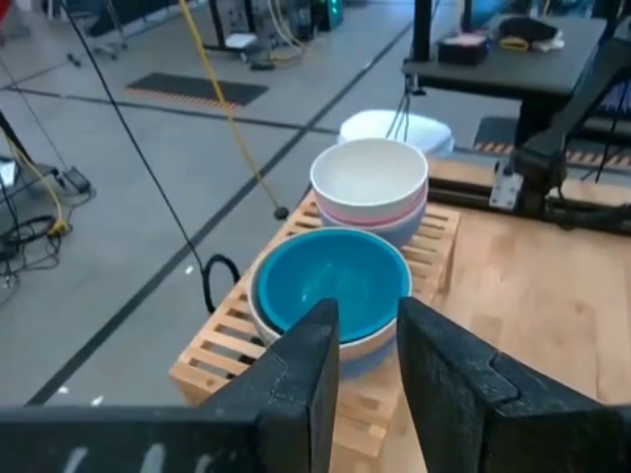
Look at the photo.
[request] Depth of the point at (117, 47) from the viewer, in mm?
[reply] 5116mm.
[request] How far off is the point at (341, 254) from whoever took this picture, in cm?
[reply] 48.9cm.
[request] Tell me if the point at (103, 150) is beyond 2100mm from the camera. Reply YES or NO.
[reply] YES.
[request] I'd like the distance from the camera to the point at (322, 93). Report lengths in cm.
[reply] 360.4cm.
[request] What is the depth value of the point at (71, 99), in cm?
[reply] 406.5cm.
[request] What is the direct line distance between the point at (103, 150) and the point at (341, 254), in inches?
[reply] 127.6in.
